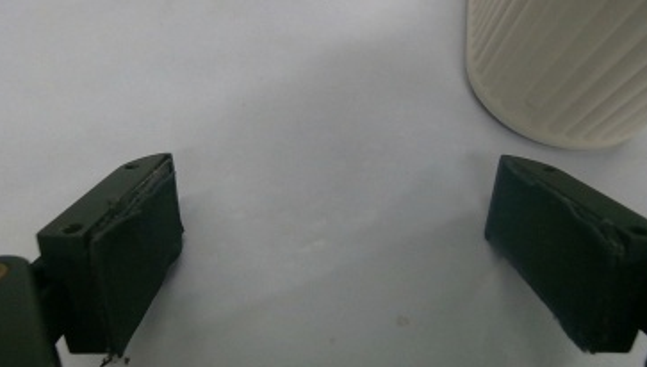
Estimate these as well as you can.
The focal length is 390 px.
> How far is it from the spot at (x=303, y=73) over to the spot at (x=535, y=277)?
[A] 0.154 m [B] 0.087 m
B
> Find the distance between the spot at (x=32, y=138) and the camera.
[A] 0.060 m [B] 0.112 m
B
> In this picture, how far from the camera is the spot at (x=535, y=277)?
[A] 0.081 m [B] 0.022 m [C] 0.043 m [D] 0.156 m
A
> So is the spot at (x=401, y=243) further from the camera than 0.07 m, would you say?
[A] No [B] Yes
B
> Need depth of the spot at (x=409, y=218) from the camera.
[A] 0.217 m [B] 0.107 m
B
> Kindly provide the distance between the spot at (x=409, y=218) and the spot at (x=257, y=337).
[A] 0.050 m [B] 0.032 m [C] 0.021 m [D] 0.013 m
A
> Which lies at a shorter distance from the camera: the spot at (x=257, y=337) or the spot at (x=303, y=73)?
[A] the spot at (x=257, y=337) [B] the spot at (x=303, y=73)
A
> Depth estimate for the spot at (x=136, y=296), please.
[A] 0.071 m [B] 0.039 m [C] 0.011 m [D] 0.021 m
A
